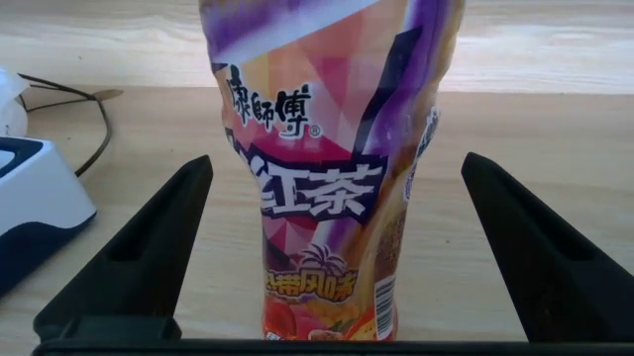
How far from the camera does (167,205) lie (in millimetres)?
94

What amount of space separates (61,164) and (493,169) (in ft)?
0.86

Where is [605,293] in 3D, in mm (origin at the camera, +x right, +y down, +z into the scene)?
(59, 24, 67)

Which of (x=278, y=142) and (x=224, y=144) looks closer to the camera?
(x=278, y=142)

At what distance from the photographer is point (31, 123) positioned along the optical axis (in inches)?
16.76

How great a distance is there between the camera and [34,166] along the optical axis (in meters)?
0.21

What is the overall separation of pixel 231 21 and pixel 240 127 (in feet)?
0.07

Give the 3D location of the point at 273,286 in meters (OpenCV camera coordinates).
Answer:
(-0.015, 0.038, 0.115)

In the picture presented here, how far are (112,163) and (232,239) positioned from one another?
18.4 centimetres

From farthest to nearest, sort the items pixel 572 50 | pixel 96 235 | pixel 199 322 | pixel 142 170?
1. pixel 572 50
2. pixel 142 170
3. pixel 96 235
4. pixel 199 322

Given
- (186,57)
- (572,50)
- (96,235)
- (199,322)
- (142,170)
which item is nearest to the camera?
(199,322)

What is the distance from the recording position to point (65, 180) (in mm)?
230

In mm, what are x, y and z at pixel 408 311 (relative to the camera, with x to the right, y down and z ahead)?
(55, 81, 196)

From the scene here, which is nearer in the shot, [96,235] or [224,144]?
[96,235]

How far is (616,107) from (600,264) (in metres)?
0.47

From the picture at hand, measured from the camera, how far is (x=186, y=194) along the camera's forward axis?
98 mm

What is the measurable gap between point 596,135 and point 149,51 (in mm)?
602

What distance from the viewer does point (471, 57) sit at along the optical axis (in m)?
0.43

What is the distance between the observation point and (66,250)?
0.24 meters

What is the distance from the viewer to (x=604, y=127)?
14.70 inches

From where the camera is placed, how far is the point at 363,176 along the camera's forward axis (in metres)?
0.07

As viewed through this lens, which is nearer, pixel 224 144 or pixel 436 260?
pixel 436 260

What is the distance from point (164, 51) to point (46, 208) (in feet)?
1.17
